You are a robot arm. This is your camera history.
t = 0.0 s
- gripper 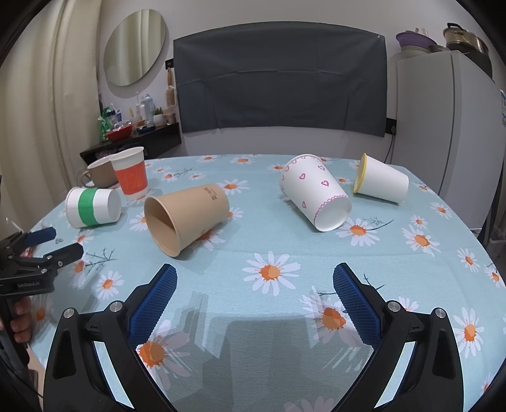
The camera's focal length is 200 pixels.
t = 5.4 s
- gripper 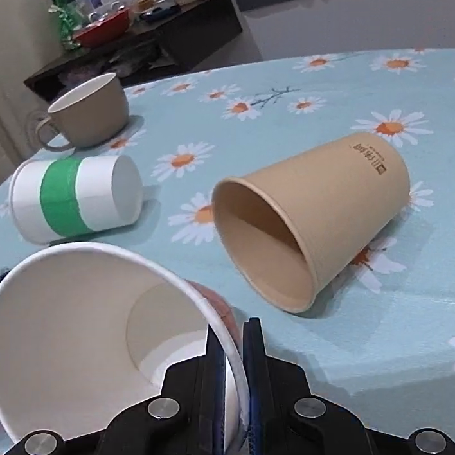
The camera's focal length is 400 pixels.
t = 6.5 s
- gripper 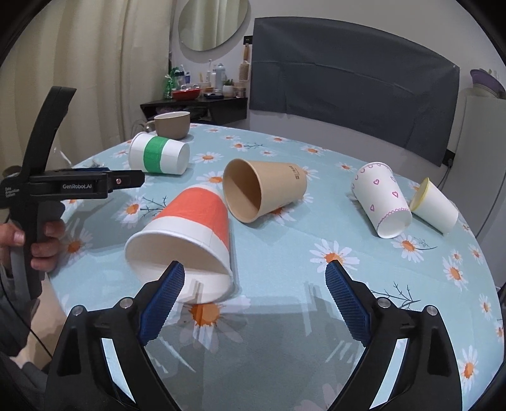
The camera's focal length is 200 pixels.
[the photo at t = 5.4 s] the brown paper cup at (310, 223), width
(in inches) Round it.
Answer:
2 inches
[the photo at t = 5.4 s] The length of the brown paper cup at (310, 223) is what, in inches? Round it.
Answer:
Around 4 inches long.
